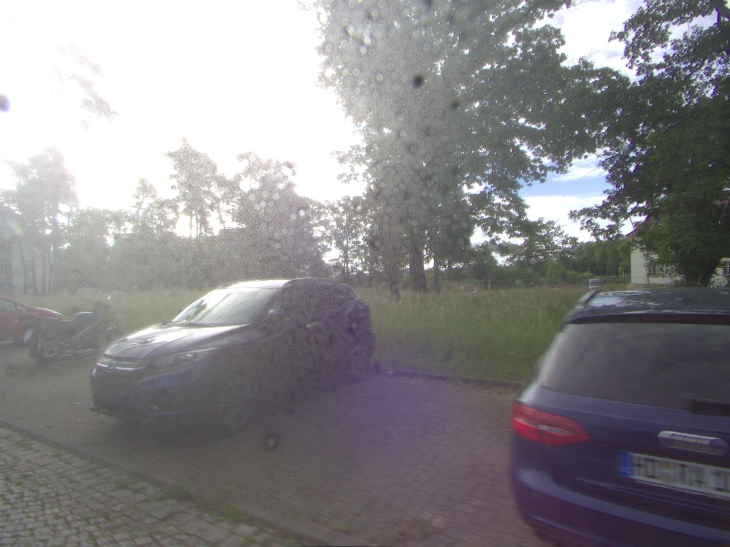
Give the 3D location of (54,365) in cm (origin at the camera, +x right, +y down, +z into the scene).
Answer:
(-628, 179, 869)

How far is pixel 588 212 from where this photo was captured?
63.8 ft

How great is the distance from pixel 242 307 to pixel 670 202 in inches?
1705

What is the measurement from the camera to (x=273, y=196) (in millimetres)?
57340

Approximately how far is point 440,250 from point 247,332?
28.0 metres

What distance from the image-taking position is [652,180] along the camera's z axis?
1574 centimetres

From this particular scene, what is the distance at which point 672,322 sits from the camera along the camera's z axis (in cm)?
235

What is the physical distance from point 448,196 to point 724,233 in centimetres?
2409

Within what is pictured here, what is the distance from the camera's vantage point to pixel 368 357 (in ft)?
23.1

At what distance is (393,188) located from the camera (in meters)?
23.6

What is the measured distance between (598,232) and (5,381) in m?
19.0

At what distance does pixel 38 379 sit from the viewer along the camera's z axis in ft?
24.3

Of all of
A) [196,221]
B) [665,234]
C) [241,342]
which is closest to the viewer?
[241,342]

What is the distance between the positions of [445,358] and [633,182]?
56.5ft

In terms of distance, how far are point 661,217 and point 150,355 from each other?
50.5m

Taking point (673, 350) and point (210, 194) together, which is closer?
point (673, 350)

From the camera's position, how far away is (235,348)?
4583 mm

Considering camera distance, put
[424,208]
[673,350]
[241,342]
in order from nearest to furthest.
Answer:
[673,350]
[241,342]
[424,208]

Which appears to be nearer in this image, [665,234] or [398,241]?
[398,241]

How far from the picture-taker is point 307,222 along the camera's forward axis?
2425 inches

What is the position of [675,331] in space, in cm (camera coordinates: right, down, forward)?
(152, 27, 228)

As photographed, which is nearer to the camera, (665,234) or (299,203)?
(665,234)

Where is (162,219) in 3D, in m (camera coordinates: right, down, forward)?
(-36.14, -9.16, 78.00)
